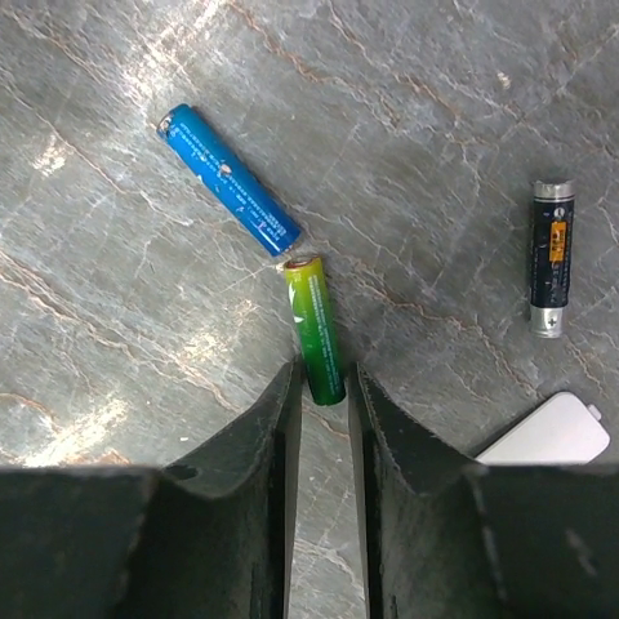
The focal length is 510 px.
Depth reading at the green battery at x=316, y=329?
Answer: Approx. 0.141 meters
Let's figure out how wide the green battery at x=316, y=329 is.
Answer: Approx. 0.011 meters
